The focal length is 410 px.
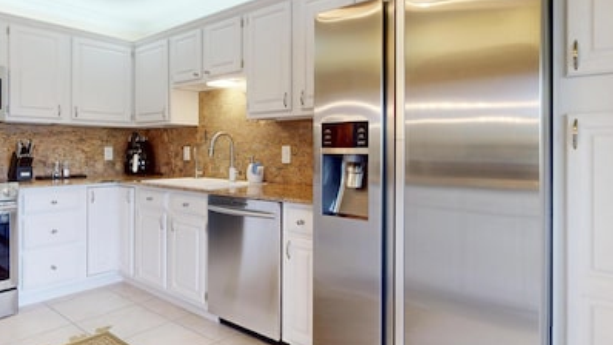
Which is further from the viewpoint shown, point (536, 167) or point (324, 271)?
point (324, 271)

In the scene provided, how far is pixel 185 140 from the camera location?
4.04 meters

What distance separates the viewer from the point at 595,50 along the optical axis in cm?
153

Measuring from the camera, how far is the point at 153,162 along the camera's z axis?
4367 millimetres

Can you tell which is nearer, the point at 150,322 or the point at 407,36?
the point at 407,36

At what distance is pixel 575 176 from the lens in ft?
5.21

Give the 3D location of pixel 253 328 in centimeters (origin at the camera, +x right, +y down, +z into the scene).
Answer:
(-35, 98, 263)

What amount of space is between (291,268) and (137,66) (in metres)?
2.72

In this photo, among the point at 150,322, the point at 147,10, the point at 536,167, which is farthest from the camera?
the point at 147,10

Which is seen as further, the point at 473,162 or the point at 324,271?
the point at 324,271

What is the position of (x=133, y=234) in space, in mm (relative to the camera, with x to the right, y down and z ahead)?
(-1511, 534, 3478)

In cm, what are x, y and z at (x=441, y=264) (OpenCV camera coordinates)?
(53, 36, 167)

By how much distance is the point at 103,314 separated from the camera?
297 cm

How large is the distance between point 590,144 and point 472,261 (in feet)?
1.99

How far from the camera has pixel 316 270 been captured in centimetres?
207

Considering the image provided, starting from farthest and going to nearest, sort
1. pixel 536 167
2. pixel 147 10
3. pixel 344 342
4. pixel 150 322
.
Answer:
pixel 147 10 → pixel 150 322 → pixel 344 342 → pixel 536 167

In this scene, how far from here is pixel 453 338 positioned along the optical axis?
1.65 metres

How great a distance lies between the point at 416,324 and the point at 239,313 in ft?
4.34

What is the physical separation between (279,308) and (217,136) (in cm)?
175

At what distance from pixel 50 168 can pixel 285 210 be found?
2645 millimetres

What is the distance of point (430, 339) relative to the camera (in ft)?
5.63

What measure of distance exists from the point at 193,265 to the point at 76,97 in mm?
1939

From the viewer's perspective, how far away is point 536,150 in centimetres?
146
